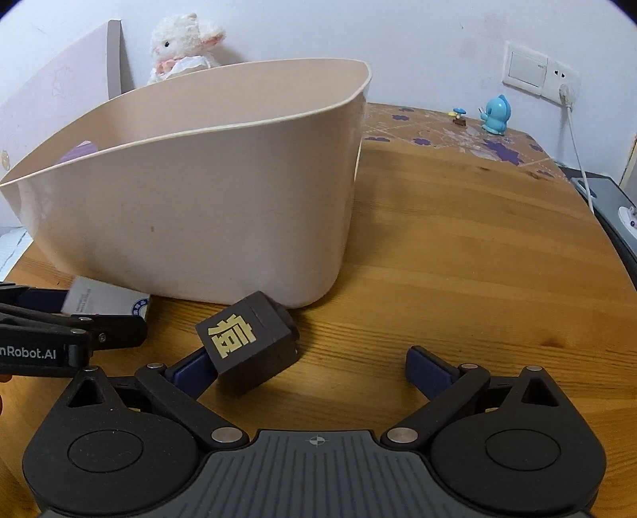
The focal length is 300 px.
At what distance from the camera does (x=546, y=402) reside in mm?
66

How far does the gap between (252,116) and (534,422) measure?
31.4 centimetres

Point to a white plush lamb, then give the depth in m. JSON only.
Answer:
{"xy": [181, 44], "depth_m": 0.343}

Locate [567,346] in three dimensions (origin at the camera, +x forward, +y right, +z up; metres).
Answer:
(0.153, 0.176, -0.046)

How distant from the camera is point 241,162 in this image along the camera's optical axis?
9.2 cm

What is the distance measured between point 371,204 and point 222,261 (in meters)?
0.16

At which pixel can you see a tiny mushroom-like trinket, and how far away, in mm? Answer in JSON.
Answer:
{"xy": [460, 116], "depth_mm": 414}

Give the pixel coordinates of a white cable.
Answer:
(583, 173)

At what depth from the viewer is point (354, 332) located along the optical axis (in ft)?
0.57

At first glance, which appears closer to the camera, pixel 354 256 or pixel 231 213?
pixel 231 213

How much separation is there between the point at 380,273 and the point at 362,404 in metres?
0.09

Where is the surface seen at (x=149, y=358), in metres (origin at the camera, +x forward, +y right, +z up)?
(0.162, -0.106, -0.048)

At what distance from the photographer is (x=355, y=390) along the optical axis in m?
0.15

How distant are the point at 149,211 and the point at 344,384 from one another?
12.9cm

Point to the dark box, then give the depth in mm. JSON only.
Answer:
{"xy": [251, 343], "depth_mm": 129}

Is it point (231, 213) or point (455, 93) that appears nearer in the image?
point (231, 213)

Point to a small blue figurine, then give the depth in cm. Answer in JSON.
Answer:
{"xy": [495, 116], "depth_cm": 38.0}

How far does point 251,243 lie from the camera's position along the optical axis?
0.413 ft

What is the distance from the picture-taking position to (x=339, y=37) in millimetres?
398

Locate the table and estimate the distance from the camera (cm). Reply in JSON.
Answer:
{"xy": [458, 259], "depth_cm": 21.0}

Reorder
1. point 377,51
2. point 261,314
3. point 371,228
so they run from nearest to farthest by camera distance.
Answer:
point 261,314
point 371,228
point 377,51

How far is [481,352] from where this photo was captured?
159 mm

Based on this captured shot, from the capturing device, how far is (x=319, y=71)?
0.22 meters
